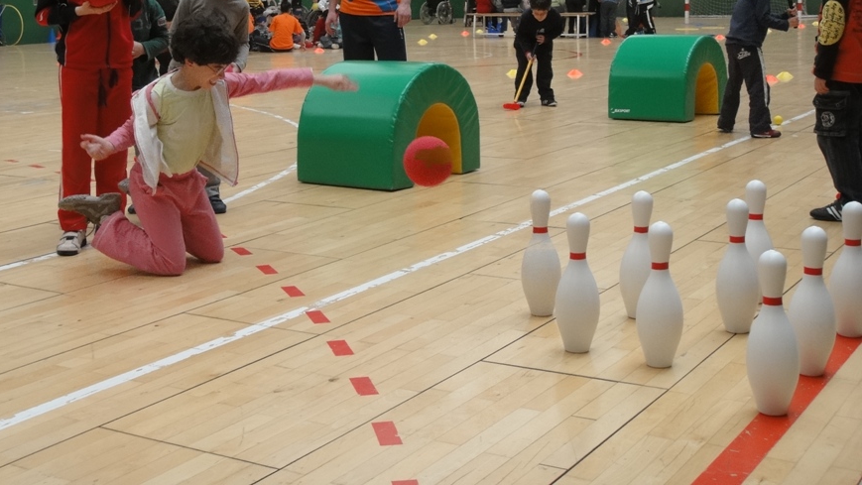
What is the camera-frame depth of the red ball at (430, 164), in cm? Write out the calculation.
Opposite edges: (427, 135), (427, 187)
True size across the view ≈ 29.7 cm
Apparent size = 187 − 135 = 52 px
Focal length ≈ 1130 px
Distance = focal length × true size / apparent size = 1130 × 29.7 / 52 = 645.4 cm
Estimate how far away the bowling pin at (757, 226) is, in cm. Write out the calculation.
Opposite edges: (747, 183), (756, 263)
True size across the view ≈ 32.6 cm
Apparent size = √((756 − 747)² + (263 − 183)²) = 81 px
Distance = focal length × true size / apparent size = 1130 × 32.6 / 81 = 454.8 cm
